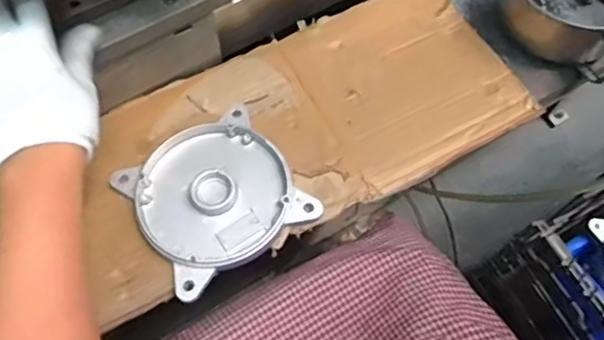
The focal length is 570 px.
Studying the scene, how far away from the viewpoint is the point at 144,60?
1.853 feet

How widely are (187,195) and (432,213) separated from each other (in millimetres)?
949

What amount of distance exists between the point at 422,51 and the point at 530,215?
0.791 metres

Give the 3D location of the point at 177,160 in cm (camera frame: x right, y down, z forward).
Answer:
(-11.8, -0.9, 54.8)

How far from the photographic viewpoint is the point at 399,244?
734 mm

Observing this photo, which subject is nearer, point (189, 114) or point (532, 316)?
point (189, 114)

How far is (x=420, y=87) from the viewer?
60.8 cm

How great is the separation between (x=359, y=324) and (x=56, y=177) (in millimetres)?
408

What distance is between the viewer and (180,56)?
0.581 metres

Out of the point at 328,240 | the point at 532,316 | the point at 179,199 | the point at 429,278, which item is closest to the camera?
the point at 179,199

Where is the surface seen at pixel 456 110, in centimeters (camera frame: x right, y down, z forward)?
(16.1, -6.2, 59.5)

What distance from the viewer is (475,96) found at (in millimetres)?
601

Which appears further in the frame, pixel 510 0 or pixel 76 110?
pixel 510 0

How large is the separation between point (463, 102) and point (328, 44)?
0.518 ft

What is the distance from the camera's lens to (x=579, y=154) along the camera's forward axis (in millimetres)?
1524

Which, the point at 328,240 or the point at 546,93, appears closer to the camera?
the point at 546,93

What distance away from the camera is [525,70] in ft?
2.044

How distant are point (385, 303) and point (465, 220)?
731mm

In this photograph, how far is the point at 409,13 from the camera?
0.644 metres

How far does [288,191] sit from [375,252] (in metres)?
0.238

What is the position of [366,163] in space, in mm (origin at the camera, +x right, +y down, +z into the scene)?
(63, -6, 559)

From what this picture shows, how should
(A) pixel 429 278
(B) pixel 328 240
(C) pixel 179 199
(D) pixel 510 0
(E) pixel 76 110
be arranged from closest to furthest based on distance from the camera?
(E) pixel 76 110, (C) pixel 179 199, (D) pixel 510 0, (A) pixel 429 278, (B) pixel 328 240

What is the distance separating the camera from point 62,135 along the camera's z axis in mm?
423
